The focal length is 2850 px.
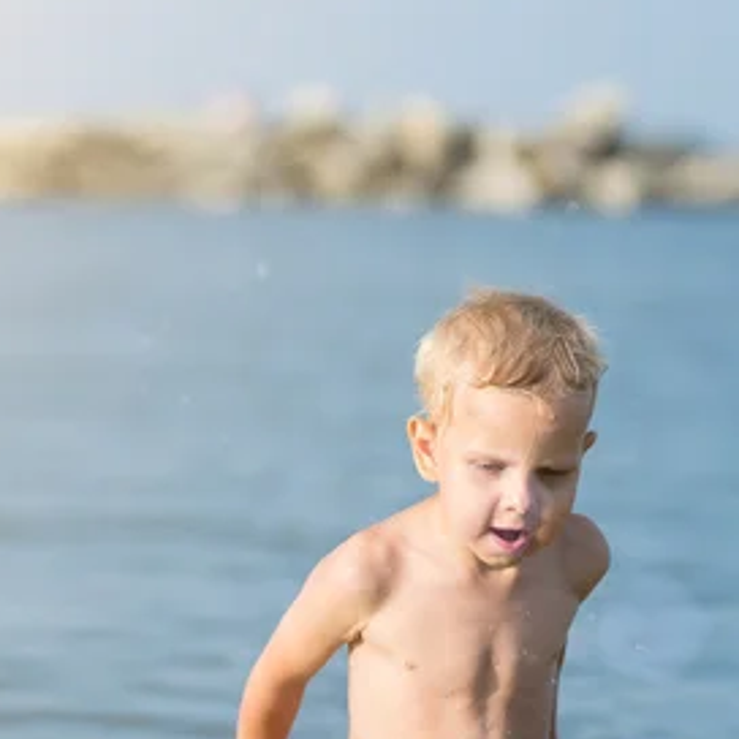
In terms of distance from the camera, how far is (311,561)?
13320 millimetres

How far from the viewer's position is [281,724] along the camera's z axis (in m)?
5.19

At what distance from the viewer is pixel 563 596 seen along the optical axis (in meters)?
5.28

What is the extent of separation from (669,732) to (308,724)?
115 cm

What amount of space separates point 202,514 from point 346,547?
9859 millimetres

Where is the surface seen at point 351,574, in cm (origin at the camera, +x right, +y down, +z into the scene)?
(-3, 37, 514)

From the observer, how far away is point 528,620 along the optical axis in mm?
5213

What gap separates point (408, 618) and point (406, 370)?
2368 cm

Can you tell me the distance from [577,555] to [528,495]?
0.39 meters

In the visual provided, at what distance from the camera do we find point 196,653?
10300mm

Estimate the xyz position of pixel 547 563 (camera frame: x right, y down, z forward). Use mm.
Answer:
(329, 359, 5247)

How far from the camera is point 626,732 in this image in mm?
8978

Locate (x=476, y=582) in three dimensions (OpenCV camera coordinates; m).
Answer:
(0.20, 0.39, 5.16)

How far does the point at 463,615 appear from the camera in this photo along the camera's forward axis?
16.9ft

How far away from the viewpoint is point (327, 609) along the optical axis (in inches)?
202

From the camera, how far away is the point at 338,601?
513cm
